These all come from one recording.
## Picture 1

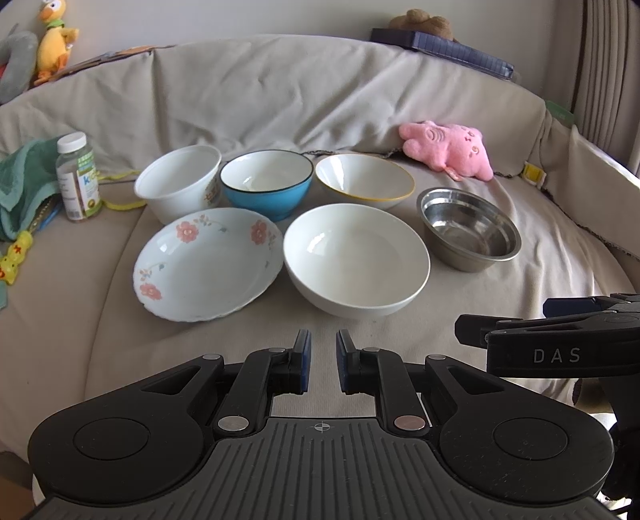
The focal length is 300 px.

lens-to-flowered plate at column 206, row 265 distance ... 0.369 m
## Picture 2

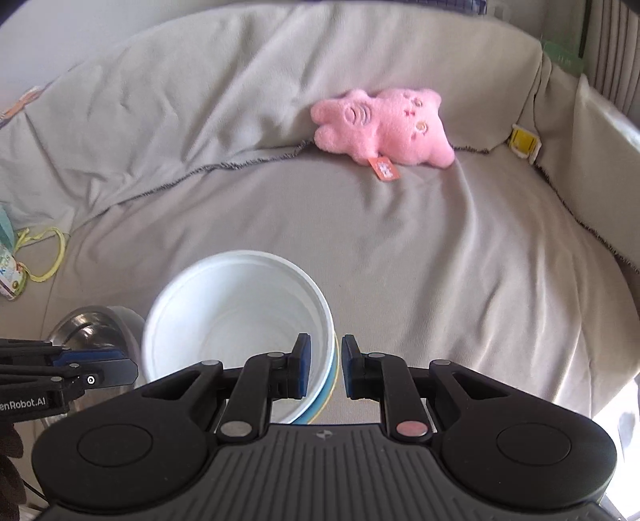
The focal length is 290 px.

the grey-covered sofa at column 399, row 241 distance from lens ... 0.379 m
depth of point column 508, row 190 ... 0.447 m
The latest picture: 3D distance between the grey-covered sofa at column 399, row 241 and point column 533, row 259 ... 0.206 m
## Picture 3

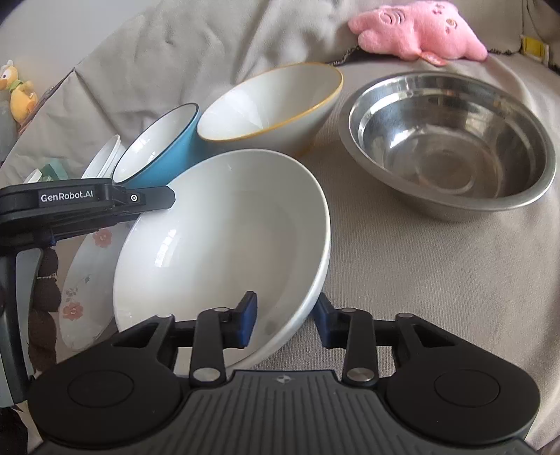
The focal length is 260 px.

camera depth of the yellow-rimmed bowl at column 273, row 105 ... 0.284 m
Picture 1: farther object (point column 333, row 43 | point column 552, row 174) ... point column 552, row 174
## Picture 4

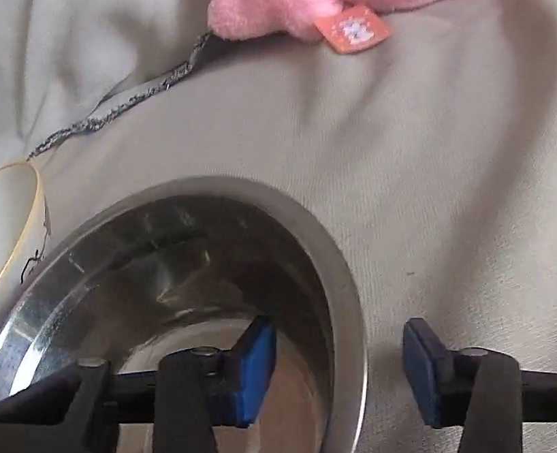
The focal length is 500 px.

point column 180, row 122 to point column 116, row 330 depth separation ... 0.173 m
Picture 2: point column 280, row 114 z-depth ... 0.466 m
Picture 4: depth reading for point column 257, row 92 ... 0.339 m
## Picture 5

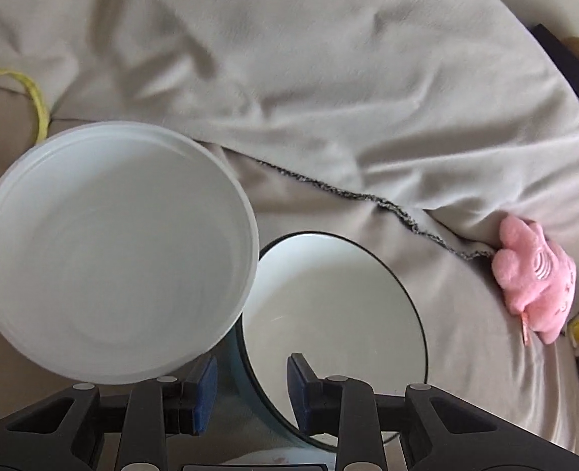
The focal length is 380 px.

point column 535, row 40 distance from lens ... 0.319 m
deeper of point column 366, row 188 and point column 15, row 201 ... point column 366, row 188
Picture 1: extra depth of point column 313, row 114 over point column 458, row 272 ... 0.214 m
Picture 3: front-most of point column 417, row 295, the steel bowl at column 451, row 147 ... point column 417, row 295
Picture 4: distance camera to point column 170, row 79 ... 0.421 m
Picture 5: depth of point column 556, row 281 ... 0.474 m
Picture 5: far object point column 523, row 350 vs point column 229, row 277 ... point column 523, row 350
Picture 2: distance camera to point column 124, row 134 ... 0.415 m
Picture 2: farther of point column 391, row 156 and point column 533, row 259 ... point column 391, row 156
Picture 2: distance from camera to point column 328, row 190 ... 0.441 m
